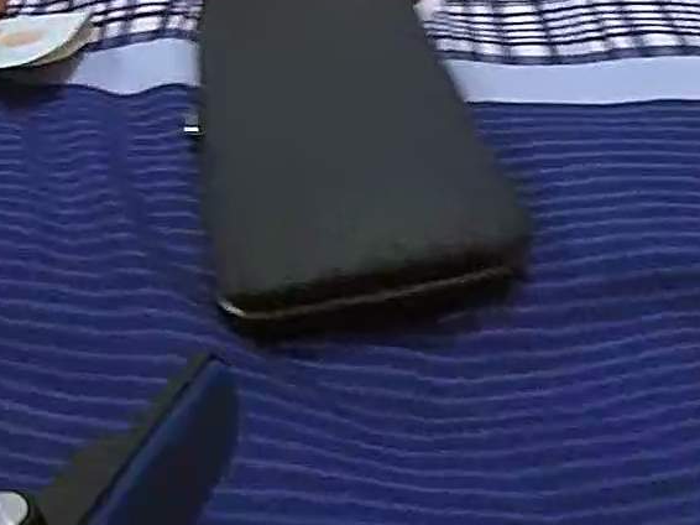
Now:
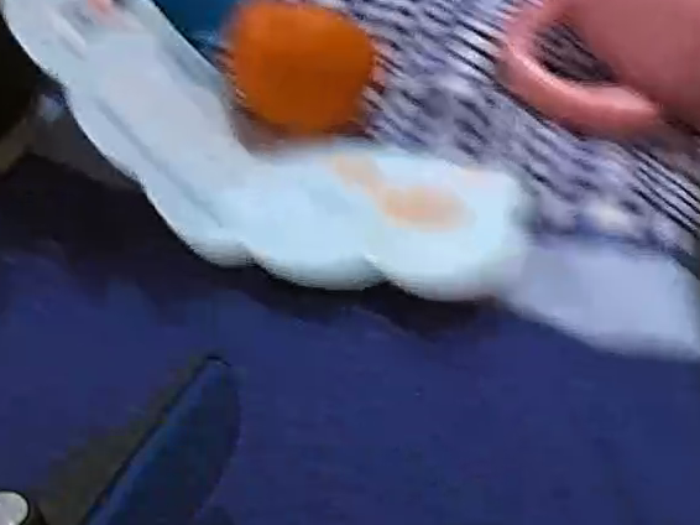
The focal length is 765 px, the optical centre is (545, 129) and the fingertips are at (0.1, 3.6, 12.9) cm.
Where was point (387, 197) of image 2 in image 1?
[2, 39]
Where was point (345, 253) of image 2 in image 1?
out of view
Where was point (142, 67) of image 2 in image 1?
out of view
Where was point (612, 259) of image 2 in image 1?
[141, 45]
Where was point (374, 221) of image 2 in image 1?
out of view
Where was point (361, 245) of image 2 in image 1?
out of view
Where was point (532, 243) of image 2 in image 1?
[93, 49]
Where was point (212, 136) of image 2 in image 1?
out of view
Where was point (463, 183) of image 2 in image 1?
[50, 23]
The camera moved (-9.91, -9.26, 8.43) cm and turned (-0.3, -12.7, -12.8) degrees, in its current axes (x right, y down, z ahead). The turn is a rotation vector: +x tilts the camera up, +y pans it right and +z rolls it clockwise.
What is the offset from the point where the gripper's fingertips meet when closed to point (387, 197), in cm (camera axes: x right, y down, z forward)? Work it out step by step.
In image 1: (2, 39)
Lens distortion: too large to triangulate
Estimated depth ≈ 19.4 cm
Right of the camera = (x - centre x) × depth / focal length = (387 - 545) × 19.4 / 765 = -4.0 cm
Down from the camera = (y - centre y) × depth / focal length = (197 - 129) × 19.4 / 765 = 1.7 cm
From the fingertips = (right, down, depth) - fingertips = (-4.0, 1.7, 19.4) - (0.1, 3.6, 12.9) = (-4.1, -1.9, 6.5) cm
Between the fingers? no
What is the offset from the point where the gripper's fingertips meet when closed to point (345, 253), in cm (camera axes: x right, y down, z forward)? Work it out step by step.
In image 1: out of view, so can't triangulate
Estimated depth ≈ 17.3 cm
Right of the camera ≈ -4.7 cm
Down from the camera ≈ 2.9 cm
From the fingertips = (right, down, depth) - fingertips = (-4.7, 2.9, 17.3) - (0.1, 3.6, 12.9) = (-4.8, -0.7, 4.4) cm
Between the fingers? no
